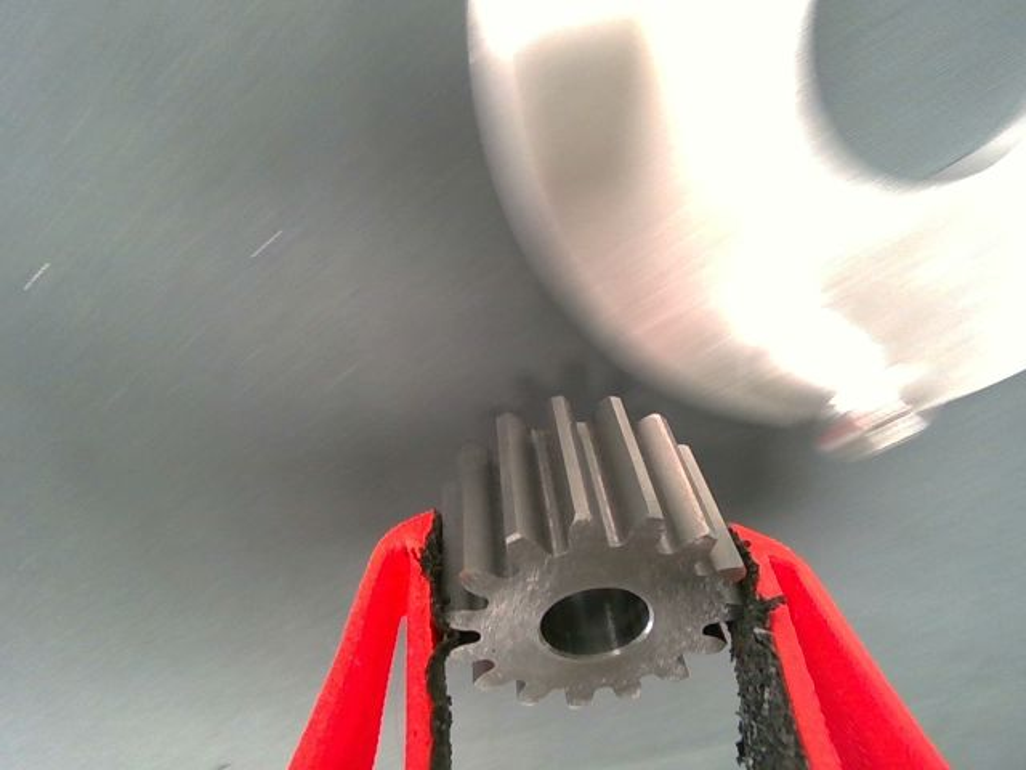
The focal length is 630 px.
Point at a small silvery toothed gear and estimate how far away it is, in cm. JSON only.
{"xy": [593, 562], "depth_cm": 7.7}
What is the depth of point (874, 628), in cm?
16.6
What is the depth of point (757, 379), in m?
0.115
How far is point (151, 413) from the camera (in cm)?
11.1
